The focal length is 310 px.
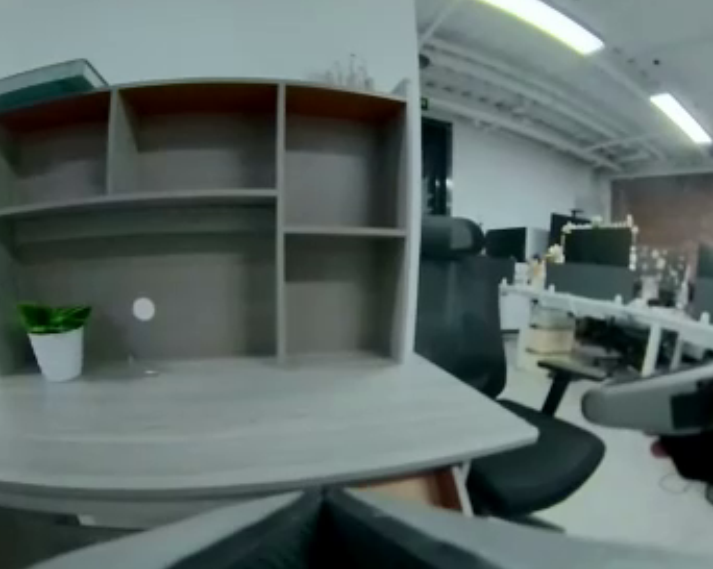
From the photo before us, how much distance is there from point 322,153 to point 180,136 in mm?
308

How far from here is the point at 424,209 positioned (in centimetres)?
365.5

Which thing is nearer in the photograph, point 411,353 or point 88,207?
point 88,207

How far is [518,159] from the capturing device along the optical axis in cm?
378.4

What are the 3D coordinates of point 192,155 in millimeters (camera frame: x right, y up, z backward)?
(-337, 286, -601)

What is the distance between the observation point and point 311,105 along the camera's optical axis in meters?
0.623

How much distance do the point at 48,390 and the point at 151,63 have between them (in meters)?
0.704

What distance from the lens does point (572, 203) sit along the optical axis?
4.108 m

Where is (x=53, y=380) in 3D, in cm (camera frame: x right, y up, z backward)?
(-56.9, -16.2, -41.1)

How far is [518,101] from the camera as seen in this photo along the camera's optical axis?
315.6 centimetres

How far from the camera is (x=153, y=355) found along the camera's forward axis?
0.596 m

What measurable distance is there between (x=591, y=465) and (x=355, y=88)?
109.2 centimetres

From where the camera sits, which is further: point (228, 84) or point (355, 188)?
point (355, 188)

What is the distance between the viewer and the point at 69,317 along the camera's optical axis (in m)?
0.432

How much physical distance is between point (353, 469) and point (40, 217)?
757 mm

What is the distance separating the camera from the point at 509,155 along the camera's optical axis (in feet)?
12.278

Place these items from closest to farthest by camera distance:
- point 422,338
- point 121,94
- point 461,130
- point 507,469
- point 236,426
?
point 236,426 < point 121,94 < point 507,469 < point 422,338 < point 461,130

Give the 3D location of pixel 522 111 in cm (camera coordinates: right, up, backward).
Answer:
(188.2, 197.9, -327.4)

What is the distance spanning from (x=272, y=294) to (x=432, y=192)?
3.313 meters

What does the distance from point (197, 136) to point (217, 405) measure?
0.553m

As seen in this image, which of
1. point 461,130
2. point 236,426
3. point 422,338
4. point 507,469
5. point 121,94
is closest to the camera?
point 236,426

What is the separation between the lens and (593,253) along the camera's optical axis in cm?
211.6
